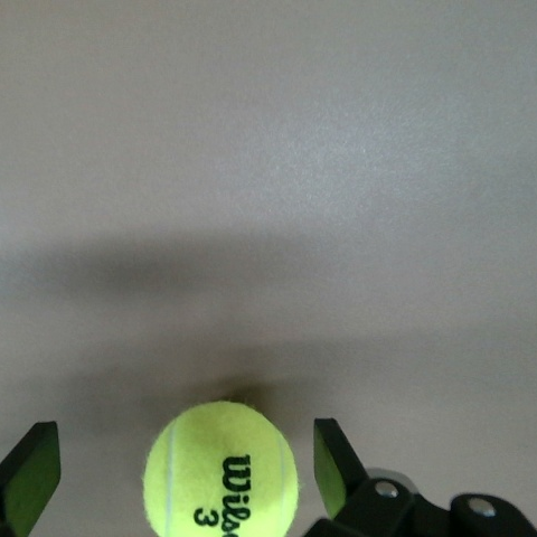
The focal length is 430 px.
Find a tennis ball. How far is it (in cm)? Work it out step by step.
Pixel: (219, 469)
Edges: (145, 468), (295, 468)
Size in pixels = 295 - 145 = 150 px
Actual size ~ 6.1 cm
Distance from the camera = focal length * actual size / size in pixels = 430 * 6.1 / 150 = 17.5 cm
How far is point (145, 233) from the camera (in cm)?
21.0
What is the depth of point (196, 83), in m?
0.199
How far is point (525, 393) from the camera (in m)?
0.206
